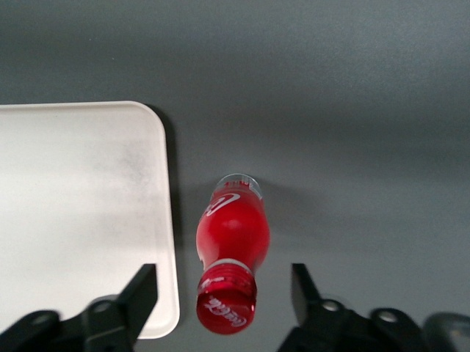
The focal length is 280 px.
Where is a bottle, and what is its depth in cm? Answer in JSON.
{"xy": [232, 236], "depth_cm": 16.3}
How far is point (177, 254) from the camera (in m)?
0.312
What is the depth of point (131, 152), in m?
0.289
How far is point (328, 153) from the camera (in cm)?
29.0
